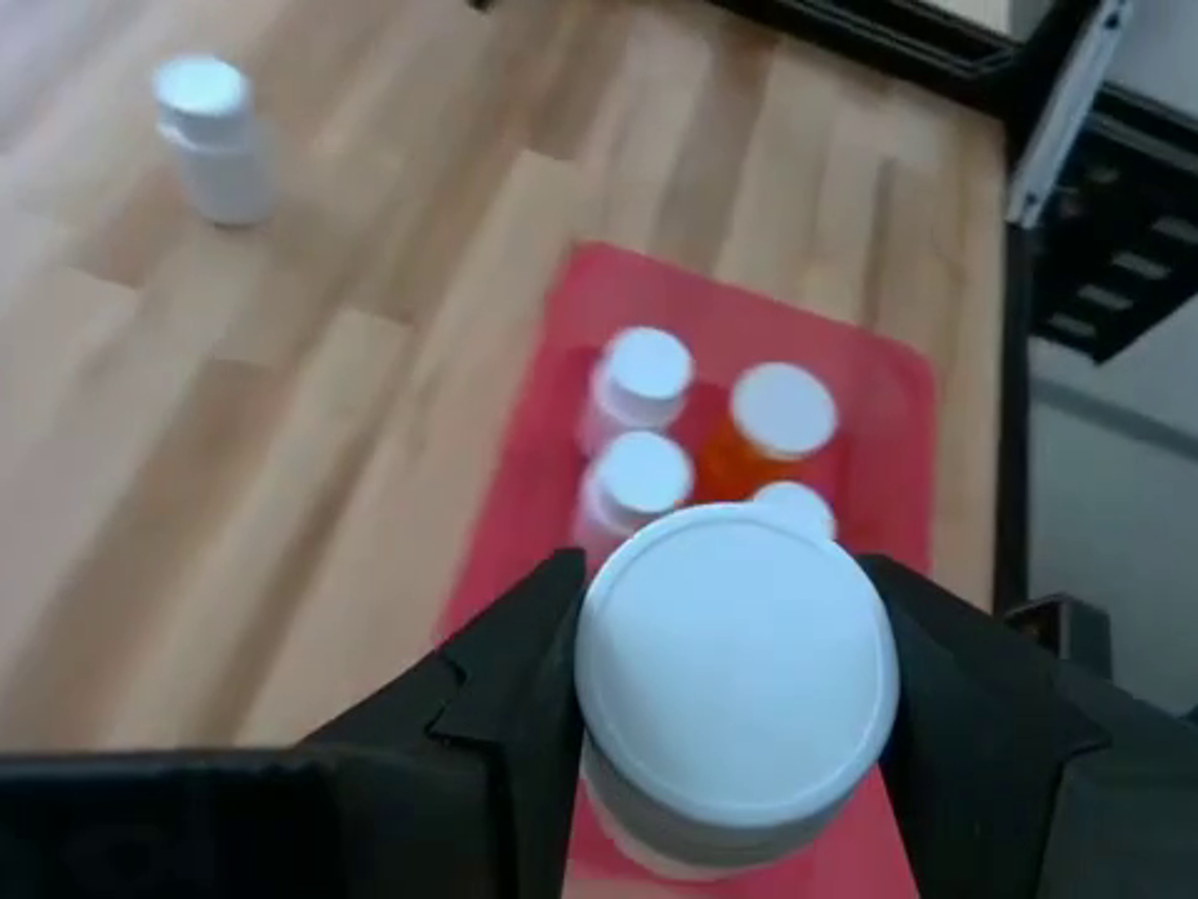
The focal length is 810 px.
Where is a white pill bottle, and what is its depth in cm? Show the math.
Location: (735, 680)
Edge pixels: (579, 702), (897, 676)
Span in the image = √((897 − 579)² + (702 − 676)²) = 319 px
Actual span ≈ 3.5 cm
Depth = focal length × actual span / span in the image = 810 × 3.5 / 319 = 8.9 cm
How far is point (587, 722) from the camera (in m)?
0.08
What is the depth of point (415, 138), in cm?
46.8
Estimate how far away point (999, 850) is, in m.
0.07
